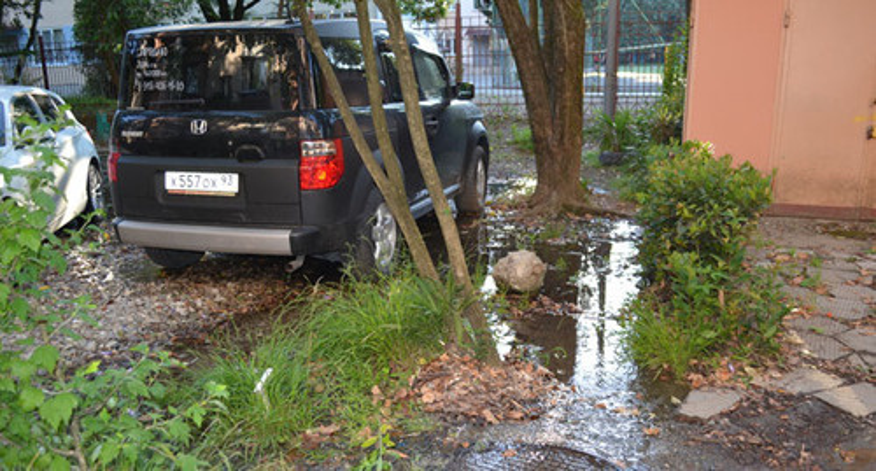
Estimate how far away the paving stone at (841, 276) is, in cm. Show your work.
Endpoints: (819, 273), (858, 277)
Actual size ≈ 29.7 cm
Apparent size = sqrt((858 - 819)^2 + (277 - 273)^2) = 39 px
Focal length ≈ 760 px
Depth = focal length * actual size / apparent size = 760 * 29.7 / 39 = 578.8 cm
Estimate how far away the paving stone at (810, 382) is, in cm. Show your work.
Endpoints: (770, 383), (842, 381)
Actual size ≈ 38.8 cm
Apparent size = sqrt((842 - 770)^2 + (383 - 381)^2) = 72 px
Depth = focal length * actual size / apparent size = 760 * 38.8 / 72 = 409.6 cm
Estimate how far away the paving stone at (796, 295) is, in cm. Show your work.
Endpoints: (782, 290), (815, 296)
Actual size ≈ 23.4 cm
Apparent size = sqrt((815 - 782)^2 + (296 - 290)^2) = 34 px
Depth = focal length * actual size / apparent size = 760 * 23.4 / 34 = 523.1 cm
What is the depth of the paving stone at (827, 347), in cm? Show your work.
Endpoints: (801, 340), (850, 352)
Actual size ≈ 30.0 cm
Apparent size = sqrt((850 - 801)^2 + (352 - 340)^2) = 50 px
Depth = focal length * actual size / apparent size = 760 * 30.0 / 50 = 456.0 cm
